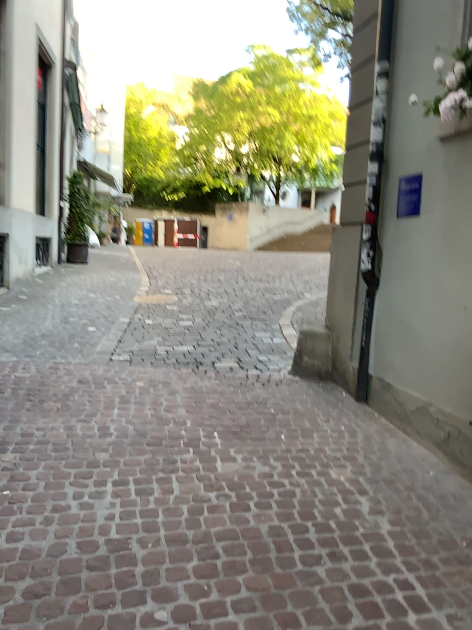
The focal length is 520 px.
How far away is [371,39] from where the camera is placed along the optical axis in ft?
13.4

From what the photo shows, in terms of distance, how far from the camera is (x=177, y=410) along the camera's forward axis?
12.3ft

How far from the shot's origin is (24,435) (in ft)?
10.6

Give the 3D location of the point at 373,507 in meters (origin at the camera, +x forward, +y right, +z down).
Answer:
(2.61, 0.69, 0.99)

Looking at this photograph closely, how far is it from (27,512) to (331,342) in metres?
2.86

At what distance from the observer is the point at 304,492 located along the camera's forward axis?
2711mm

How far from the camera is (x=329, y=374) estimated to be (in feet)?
15.0

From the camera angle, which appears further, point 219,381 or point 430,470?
point 219,381

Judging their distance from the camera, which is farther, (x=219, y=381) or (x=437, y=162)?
(x=219, y=381)

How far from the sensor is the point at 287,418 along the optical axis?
12.2 ft

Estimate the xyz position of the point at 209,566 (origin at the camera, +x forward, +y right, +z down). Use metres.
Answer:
(2.10, -0.10, 1.04)

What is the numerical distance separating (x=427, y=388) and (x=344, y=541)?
4.51ft

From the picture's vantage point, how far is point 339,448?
10.7ft

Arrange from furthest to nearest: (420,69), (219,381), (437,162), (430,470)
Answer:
1. (219,381)
2. (420,69)
3. (437,162)
4. (430,470)

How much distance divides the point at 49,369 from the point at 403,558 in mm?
3358

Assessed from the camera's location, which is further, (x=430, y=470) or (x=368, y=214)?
(x=368, y=214)

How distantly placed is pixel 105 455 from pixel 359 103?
3329 millimetres

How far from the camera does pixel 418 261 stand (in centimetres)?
346

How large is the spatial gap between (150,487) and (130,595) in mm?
765

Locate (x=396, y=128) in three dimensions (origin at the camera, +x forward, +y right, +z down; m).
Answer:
(3.76, 1.16, -1.30)

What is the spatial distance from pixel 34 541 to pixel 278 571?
1034 millimetres

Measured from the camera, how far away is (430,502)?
270 centimetres

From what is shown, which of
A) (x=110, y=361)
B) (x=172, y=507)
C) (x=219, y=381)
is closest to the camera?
(x=172, y=507)
